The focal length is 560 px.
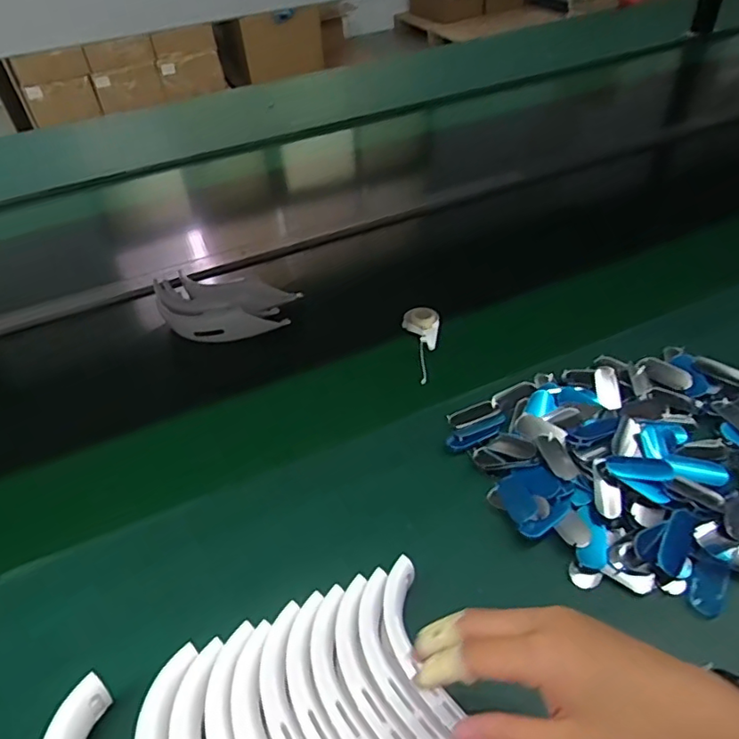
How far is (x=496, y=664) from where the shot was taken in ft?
0.932

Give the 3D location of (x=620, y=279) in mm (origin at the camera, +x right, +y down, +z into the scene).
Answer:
(492, -177, 1105)

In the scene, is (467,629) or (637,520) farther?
(637,520)

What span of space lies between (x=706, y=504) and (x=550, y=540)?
137 mm

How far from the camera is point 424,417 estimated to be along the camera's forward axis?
24.01 inches

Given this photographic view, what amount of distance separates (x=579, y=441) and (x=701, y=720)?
0.924ft

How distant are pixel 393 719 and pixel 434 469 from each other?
24.0 centimetres

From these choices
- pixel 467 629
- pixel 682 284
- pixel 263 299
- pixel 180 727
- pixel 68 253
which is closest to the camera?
pixel 467 629

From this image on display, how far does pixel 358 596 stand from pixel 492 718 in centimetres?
16.6

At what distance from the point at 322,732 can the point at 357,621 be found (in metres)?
0.074

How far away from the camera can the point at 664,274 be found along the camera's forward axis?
97.8 cm

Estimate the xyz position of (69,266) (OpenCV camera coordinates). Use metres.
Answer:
(-1.264, -0.434, 2.375)

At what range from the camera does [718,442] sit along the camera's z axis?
1.767 feet

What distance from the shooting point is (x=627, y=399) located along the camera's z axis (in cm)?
58.3

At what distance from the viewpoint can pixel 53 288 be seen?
2.339 m

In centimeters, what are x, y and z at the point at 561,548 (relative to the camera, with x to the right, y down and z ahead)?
(16.4, 15.2, 48.0)

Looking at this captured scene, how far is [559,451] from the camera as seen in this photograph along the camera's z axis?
54.0 cm

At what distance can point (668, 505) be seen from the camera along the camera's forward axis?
48.3 cm

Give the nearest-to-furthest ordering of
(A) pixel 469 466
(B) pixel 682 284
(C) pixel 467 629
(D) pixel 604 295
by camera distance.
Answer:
(C) pixel 467 629
(A) pixel 469 466
(B) pixel 682 284
(D) pixel 604 295

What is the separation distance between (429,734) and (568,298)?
1.112m

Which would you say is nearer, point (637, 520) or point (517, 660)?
point (517, 660)

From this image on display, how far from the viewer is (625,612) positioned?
1.495ft

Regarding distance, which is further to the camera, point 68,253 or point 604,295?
point 68,253
